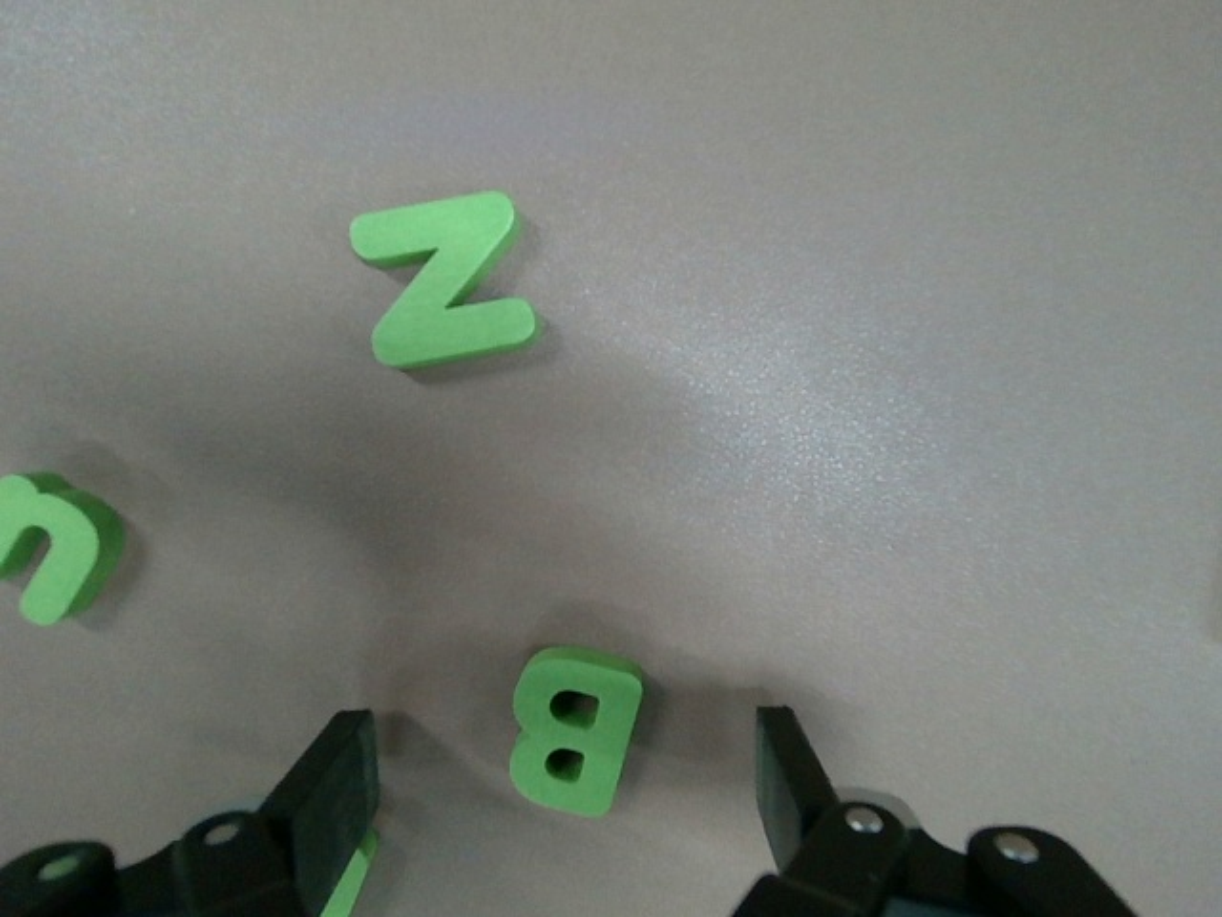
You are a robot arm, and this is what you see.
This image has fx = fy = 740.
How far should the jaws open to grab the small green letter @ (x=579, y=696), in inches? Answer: I'd put it at 0.9 inches.
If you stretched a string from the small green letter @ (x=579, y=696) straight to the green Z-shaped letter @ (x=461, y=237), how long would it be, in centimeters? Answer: About 9.3 centimeters, straight-line.
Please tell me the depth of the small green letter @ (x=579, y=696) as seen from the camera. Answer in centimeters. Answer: Close to 15.1 centimeters.
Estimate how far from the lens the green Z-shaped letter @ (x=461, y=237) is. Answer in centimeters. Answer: The depth is 13.8 centimeters.
